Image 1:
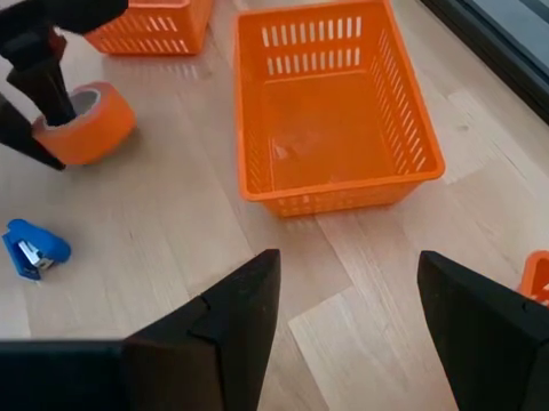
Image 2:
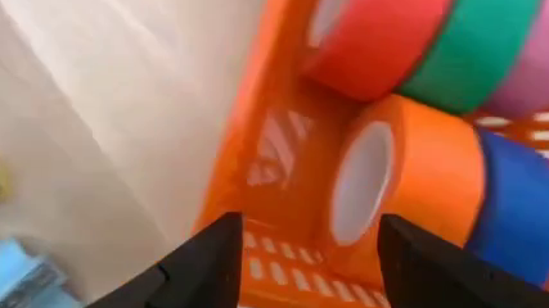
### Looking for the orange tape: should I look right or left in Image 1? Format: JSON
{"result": "left"}

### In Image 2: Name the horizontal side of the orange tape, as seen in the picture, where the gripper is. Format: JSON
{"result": "left"}

